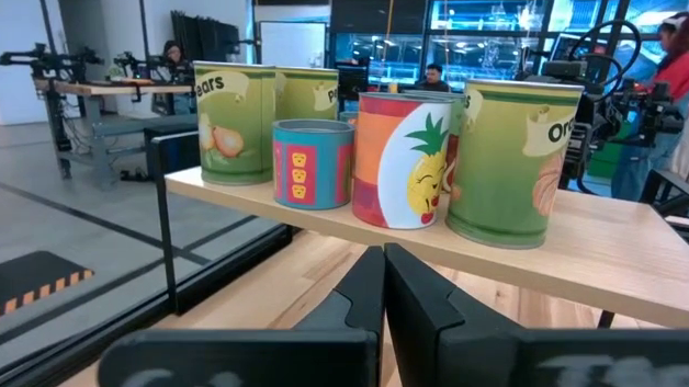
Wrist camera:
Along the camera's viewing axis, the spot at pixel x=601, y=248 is 24 centimeters out.
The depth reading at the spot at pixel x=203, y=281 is 41 centimeters.
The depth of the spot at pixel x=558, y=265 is 21 centimeters.
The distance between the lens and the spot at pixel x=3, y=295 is 166 centimeters.
